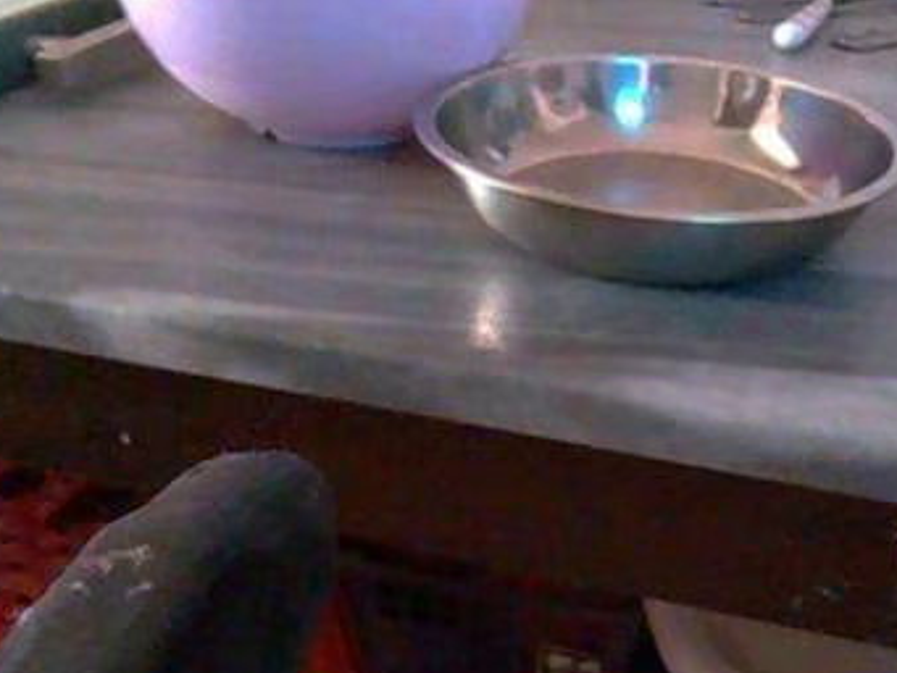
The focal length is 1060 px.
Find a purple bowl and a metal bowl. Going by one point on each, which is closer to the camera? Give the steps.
Purple bowl: at (309, 11), depth ~ 30.3 cm
Metal bowl: at (630, 169), depth ~ 33.8 cm
Comparison: 30.3 < 33.8
Answer: purple bowl
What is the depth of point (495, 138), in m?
0.330
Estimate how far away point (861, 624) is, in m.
0.269
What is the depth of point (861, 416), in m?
0.242
